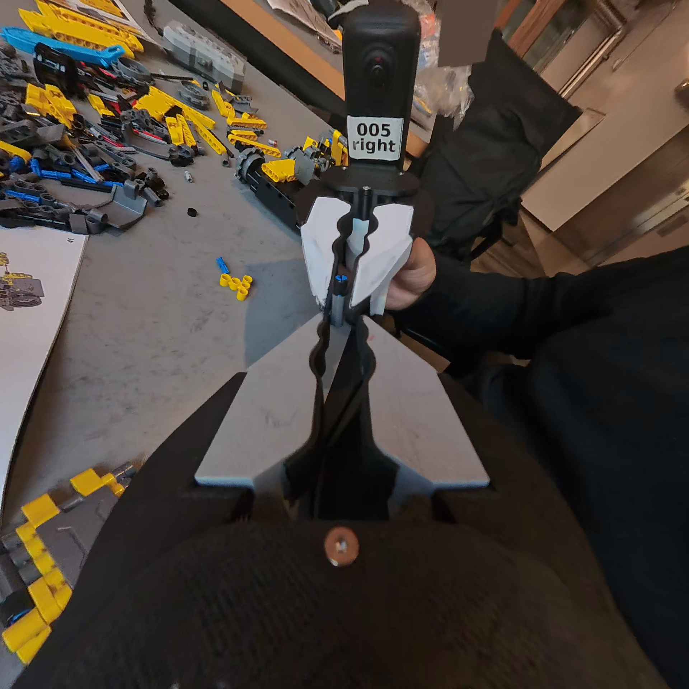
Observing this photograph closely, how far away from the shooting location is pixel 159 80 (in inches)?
14.32

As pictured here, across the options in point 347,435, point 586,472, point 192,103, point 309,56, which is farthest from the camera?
point 309,56

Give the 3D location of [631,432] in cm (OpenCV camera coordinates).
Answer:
(16.5, 5.1, 16.6)

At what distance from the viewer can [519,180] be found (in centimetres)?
93.6

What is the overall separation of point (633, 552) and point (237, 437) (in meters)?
0.190

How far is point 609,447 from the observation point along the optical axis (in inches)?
6.62

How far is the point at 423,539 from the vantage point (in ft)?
0.166

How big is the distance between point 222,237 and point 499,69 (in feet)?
4.367

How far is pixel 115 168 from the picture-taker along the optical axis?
24.3 centimetres

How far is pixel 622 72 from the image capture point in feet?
13.270

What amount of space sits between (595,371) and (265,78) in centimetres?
71.4

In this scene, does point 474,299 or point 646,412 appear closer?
point 646,412

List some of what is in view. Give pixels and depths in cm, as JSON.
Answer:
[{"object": "yellow-and-grey assembly", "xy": [48, 552], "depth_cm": 10.8}, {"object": "dark sleeve", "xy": [522, 317], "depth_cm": 35.2}, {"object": "blue pin", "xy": [221, 262], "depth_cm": 24.6}, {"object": "open booklet", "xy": [33, 298], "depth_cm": 16.7}, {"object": "yellow connector", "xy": [237, 285], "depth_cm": 24.2}]

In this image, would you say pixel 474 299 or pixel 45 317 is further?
pixel 474 299

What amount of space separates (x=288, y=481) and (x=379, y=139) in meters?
0.233

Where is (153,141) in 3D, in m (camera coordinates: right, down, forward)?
(-0.193, -0.205, 0.292)

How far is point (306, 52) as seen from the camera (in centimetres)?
52.5

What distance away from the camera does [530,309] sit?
1.139 ft
